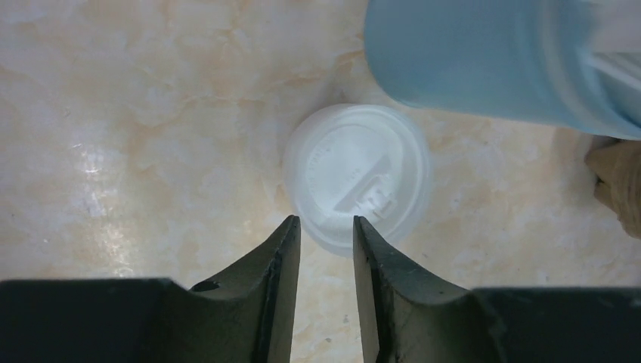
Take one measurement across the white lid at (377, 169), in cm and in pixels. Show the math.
Real size ≈ 9.1 cm
Endpoints: (289, 196), (428, 155)
Apparent size = √((428 - 289)² + (196 - 155)²) = 145 px
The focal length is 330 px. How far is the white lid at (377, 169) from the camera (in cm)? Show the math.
Distance from the camera = focal length · real size / apparent size = 330 · 9.1 / 145 = 20.7 cm
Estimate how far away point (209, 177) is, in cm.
22.9
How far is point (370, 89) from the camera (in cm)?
23.9
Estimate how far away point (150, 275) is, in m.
0.239
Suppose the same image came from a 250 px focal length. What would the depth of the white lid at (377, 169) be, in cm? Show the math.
Distance from the camera = focal length · real size / apparent size = 250 · 9.1 / 145 = 15.7 cm
